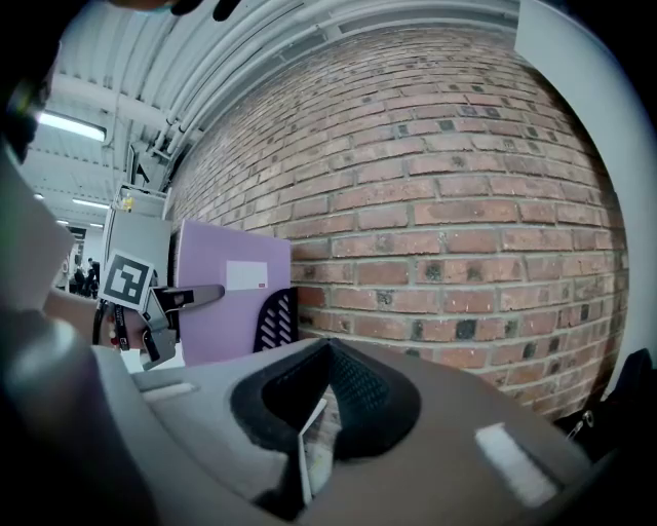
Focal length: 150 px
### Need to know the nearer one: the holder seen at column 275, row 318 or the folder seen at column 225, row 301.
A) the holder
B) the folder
B

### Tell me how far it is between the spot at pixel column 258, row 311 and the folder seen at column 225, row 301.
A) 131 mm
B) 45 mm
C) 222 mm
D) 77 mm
D

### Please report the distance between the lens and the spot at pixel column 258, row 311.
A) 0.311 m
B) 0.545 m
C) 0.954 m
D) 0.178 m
A

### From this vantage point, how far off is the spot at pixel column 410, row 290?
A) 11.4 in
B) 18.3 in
A

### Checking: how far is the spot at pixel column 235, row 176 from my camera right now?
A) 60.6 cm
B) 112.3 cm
A

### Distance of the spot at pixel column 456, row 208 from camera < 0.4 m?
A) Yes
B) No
A

